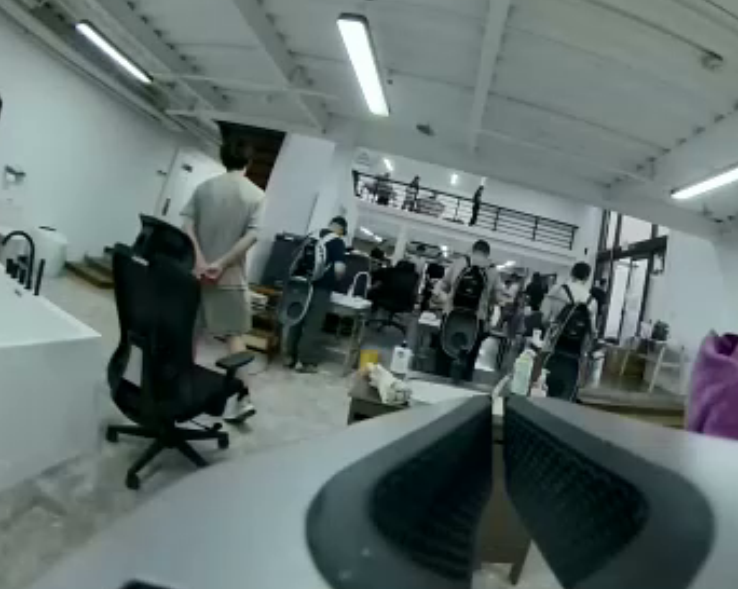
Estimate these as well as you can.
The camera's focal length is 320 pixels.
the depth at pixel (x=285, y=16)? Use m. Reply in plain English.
Its depth is about 2.1 meters.
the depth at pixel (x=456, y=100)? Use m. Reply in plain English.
Its depth is about 2.6 meters.
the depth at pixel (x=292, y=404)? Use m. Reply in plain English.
Its depth is about 2.6 meters.
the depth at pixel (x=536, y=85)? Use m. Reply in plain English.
Its depth is about 1.9 meters.
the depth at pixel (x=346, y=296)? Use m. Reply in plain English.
Its depth is about 3.8 meters.
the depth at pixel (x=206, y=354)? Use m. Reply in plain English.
Its depth is about 3.2 meters.
